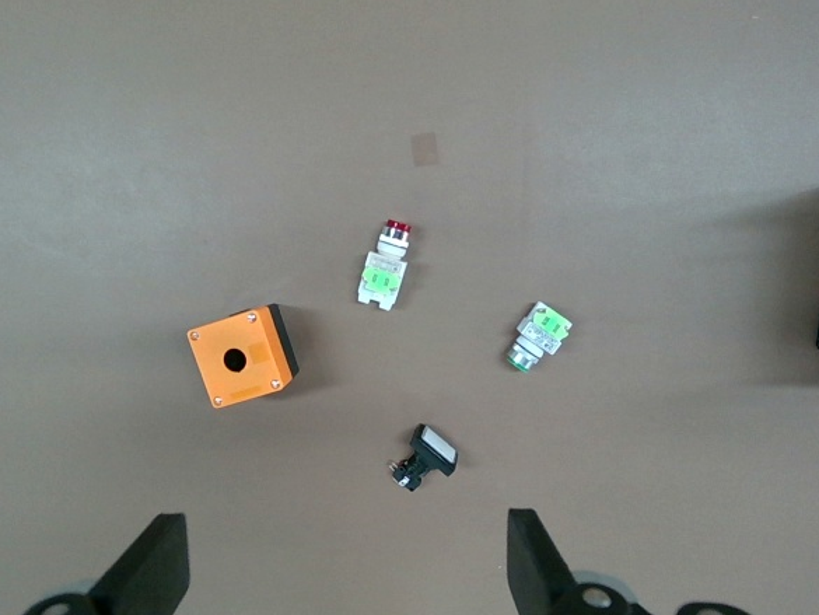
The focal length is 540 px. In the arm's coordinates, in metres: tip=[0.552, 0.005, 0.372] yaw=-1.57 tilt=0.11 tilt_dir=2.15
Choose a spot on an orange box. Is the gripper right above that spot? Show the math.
Orange box: at (242, 350)
Spot straight below the gripper: (410, 323)
Error right in the picture ≈ -0.148 m
Error up in the picture ≈ -0.012 m
Picture right, in the arm's axes = (cos(yaw), sin(yaw)) = (cos(-1.57), sin(-1.57)) = (0.001, -1.000)
Picture up, in the arm's axes = (-sin(yaw), cos(yaw)) = (1.000, 0.001)
Move = error right · picture right + error up · picture up = -0.148 · (0.001, -1.000) + (-0.012) · (1.000, 0.001) = (-0.012, 0.148) m
New position = tip + move = (0.552, 0.005) + (-0.012, 0.148) = (0.540, 0.153) m
Distance to move = √((-0.012)² + 0.148²) = 0.148 m
Lined up (within 0.02 m)? 0.148 ≥ 0.02, so no
